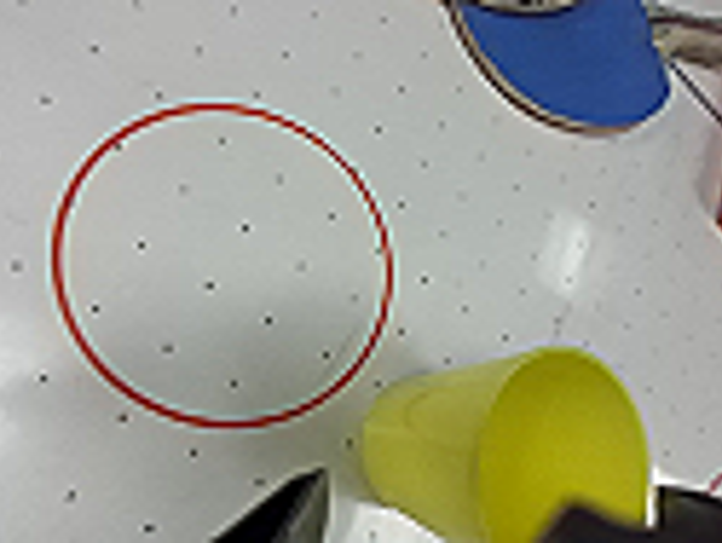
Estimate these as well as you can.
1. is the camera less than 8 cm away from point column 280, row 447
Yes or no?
No.
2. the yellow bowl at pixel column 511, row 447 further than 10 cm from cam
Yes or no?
Yes.
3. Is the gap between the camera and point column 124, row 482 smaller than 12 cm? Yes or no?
No.
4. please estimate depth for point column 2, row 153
18.0 cm.
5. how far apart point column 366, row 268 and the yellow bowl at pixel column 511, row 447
9.5 cm.
